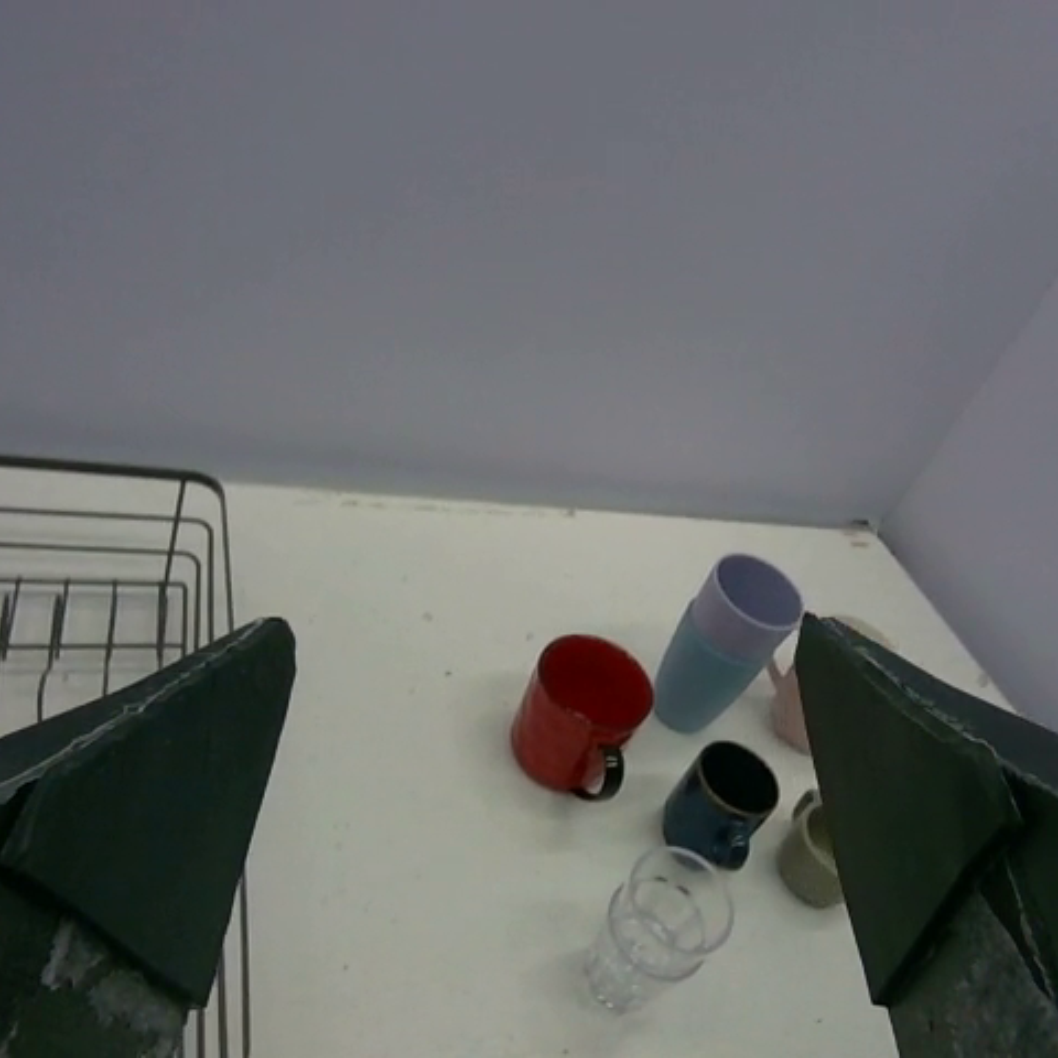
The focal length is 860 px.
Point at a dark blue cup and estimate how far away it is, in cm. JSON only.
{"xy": [726, 794], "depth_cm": 63.7}
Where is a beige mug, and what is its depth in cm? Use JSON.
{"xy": [807, 854], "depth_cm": 62.0}
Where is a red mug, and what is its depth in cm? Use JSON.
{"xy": [578, 754], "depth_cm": 60.6}
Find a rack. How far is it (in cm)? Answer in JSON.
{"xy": [34, 585], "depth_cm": 61.5}
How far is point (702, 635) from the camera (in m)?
0.667
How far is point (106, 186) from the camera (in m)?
0.600
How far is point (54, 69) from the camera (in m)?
0.546
